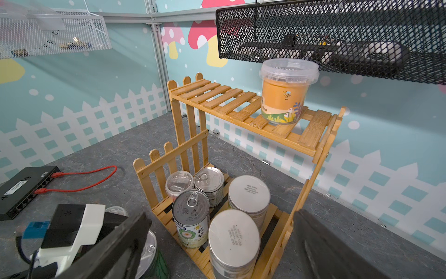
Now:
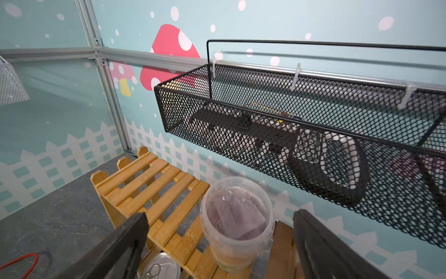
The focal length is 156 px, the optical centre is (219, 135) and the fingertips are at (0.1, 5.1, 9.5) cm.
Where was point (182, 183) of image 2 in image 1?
[232, 92]
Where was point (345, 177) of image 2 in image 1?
[386, 58]
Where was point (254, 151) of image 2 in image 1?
[298, 57]
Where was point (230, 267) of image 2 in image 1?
[280, 115]
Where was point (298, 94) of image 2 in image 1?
[342, 23]
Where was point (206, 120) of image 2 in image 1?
[254, 46]
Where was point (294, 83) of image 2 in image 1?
[339, 6]
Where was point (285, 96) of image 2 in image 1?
[328, 28]
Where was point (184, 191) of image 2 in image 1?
[234, 96]
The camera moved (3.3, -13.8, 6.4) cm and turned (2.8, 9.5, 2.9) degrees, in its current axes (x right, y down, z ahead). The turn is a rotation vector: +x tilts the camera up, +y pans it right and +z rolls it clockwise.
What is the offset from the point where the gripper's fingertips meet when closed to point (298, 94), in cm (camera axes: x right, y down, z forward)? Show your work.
Match in image 1: (342, 23)
Lens distortion: small
Without the rotation = (342, 23) rotated by (-2.8, -9.5, -2.9) degrees = (297, 40)
Disparity in y = 40 - 94 = -54 px
Pixels from centre = 40 - 135 = -95 px
Depth = (focal length * move down - pixels from centre * move ahead) / disparity = (156 * (-13.8) - (-95) * 6.4) / (-54) = (-2152.8 - (-608)) / (-54) = -1544.8 / (-54) = 28.6 cm
Right of the camera ~ 14.6 cm
Down from the camera ~ -6.9 cm
Offset = (right, down, depth) - fingertips = (14.6, -6.9, 28.6) - (0.1, 5.1, 9.5) = (14.5, -12.0, 19.1) cm
Between the fingers? no
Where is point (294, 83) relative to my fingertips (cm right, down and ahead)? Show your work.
Match in image 1: (339, 6)
Lens distortion: small, but non-square pixels can throw off triangulation
Estimated depth ~ 27.3 cm
Right of the camera ~ 13.0 cm
Down from the camera ~ -8.5 cm
Offset = (right, down, depth) - fingertips = (13.0, -8.5, 27.3) - (0.1, 5.1, 9.5) = (12.9, -13.6, 17.8) cm
Between the fingers? no
